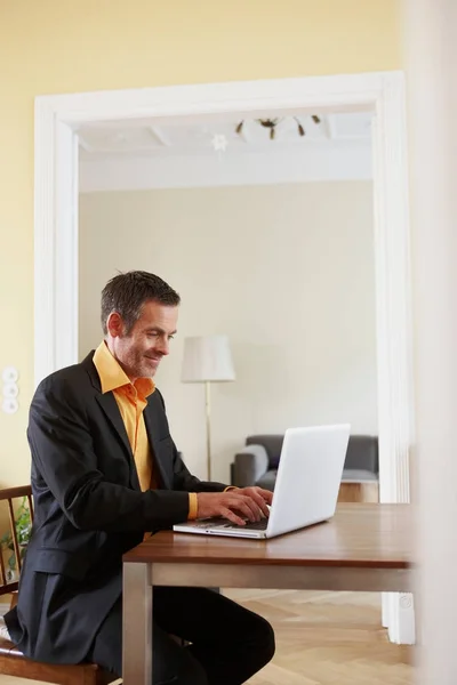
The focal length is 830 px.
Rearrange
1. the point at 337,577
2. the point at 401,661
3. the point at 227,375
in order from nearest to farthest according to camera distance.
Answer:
1. the point at 337,577
2. the point at 401,661
3. the point at 227,375

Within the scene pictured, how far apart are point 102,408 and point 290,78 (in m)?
2.49

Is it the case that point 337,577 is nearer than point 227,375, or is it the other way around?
point 337,577

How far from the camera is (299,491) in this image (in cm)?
182

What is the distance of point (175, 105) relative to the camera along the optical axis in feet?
13.3

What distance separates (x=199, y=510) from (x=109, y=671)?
40cm

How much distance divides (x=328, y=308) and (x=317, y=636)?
4.05m

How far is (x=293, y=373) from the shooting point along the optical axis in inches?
298

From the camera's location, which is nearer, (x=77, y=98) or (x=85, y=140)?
(x=77, y=98)

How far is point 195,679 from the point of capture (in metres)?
1.78

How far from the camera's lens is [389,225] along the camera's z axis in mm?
3875

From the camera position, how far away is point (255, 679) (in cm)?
329

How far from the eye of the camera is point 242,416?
301 inches

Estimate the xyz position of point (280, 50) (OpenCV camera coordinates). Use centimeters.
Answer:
(25, -141, 403)

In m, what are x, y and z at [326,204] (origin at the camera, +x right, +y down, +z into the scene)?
(0.90, -1.26, 7.63)

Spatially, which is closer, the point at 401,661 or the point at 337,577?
the point at 337,577

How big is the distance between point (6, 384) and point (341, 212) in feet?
14.1

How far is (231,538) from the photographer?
71.0 inches

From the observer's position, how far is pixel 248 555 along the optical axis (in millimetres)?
1598

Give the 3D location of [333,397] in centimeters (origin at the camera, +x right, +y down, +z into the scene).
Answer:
(94, 50, 748)

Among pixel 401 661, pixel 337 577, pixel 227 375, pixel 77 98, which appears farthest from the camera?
pixel 227 375

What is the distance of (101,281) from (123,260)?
11.6 inches

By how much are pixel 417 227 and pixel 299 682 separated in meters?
3.04
